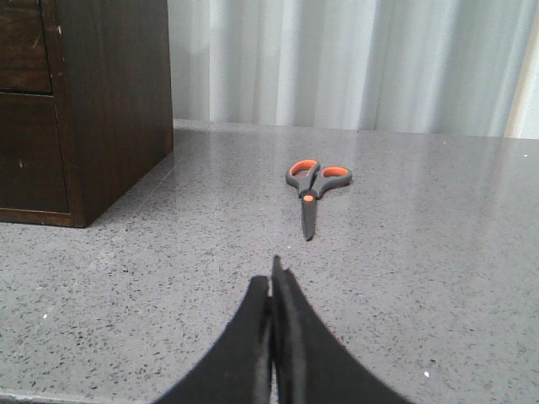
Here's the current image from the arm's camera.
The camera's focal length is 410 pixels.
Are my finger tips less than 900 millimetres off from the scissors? Yes.
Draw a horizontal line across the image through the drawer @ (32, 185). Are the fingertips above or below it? Below.
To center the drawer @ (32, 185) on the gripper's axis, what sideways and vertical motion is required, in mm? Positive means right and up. [-200, -46]
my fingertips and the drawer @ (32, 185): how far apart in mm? 307
